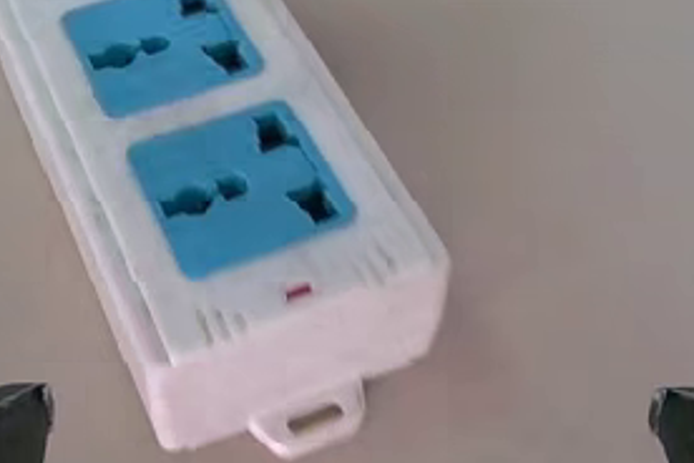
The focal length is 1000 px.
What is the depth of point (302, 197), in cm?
18.8
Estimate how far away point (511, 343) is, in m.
0.213
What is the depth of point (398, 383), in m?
0.207
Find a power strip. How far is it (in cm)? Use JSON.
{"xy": [267, 265], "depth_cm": 17.5}
